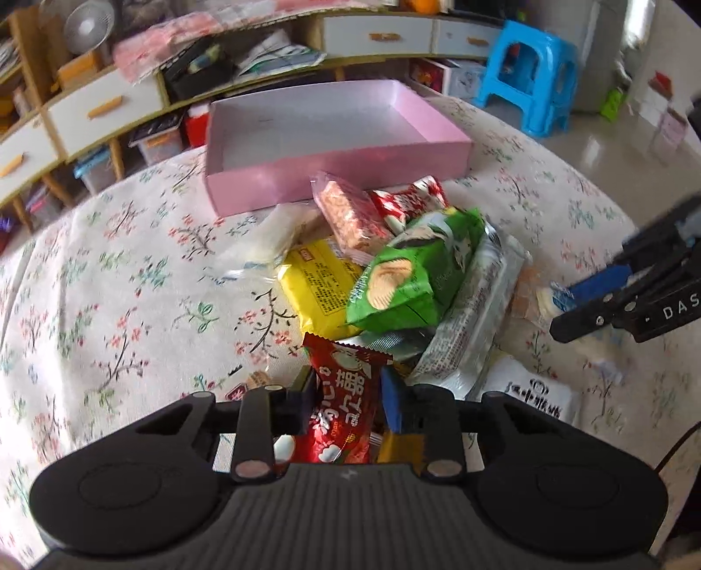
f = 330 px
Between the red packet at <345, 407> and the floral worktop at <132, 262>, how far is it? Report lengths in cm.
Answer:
Straight line: 22.8 cm.
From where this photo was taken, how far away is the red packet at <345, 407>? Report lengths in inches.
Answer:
Maybe 5.4 in.
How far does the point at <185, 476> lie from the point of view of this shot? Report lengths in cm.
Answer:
5.3 cm from the camera.
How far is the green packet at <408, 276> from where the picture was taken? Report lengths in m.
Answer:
It's roughly 0.157 m from the lens.
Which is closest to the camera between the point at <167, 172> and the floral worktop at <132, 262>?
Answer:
The floral worktop at <132, 262> is closer.
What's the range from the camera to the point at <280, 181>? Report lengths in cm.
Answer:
That's 25.6 cm.
